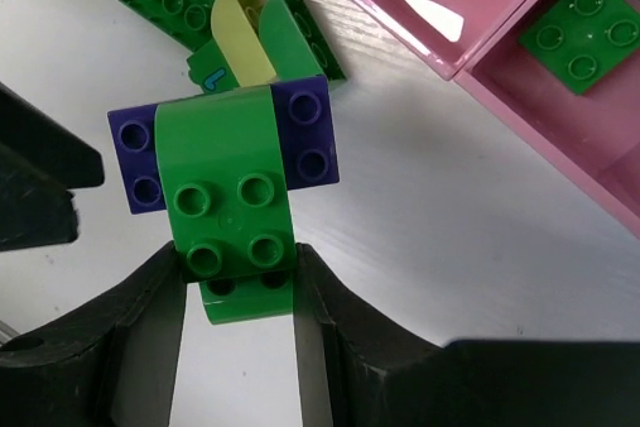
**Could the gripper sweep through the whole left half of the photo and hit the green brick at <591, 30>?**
No

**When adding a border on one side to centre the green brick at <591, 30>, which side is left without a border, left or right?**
Left

